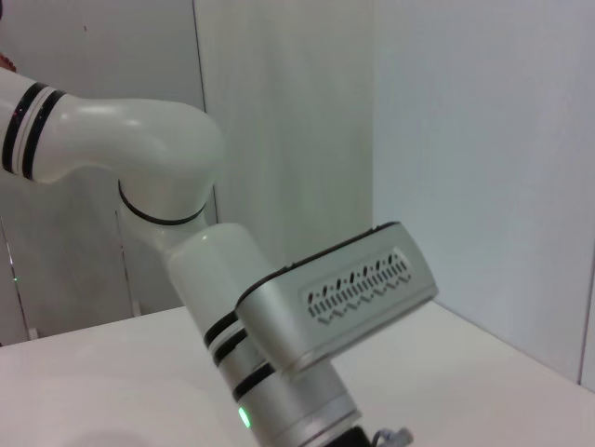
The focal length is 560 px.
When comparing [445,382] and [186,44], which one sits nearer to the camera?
[445,382]

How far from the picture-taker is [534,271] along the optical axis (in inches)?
24.04

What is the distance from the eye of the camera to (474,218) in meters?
0.678

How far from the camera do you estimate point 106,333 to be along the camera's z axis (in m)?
0.714

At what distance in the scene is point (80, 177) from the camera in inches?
71.05

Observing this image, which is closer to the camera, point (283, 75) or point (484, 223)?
point (484, 223)

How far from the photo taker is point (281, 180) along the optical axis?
1583 millimetres

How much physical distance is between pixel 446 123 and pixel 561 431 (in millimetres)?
366

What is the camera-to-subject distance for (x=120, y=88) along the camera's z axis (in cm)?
182.8

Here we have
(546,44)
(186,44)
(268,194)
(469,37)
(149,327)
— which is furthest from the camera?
(186,44)

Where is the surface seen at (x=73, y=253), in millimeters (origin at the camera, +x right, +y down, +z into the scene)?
(-749, 93, 1854)

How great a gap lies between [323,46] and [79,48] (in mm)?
880

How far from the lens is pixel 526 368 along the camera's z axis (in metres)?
0.614

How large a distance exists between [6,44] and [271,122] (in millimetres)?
807

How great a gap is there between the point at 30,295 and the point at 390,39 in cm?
155.1

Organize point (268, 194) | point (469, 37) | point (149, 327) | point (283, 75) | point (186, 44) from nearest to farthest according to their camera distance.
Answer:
point (469, 37) → point (149, 327) → point (283, 75) → point (268, 194) → point (186, 44)

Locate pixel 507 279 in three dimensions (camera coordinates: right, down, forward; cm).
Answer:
(23.3, 6.2, 64.8)

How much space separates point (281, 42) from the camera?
1.448 metres

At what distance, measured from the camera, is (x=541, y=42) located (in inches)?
22.02

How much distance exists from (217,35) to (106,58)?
35.3cm

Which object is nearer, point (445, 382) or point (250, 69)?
point (445, 382)

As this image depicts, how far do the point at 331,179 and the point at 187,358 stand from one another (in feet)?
2.492

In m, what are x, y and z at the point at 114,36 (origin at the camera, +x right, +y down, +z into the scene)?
(-0.591, -0.590, 1.782)
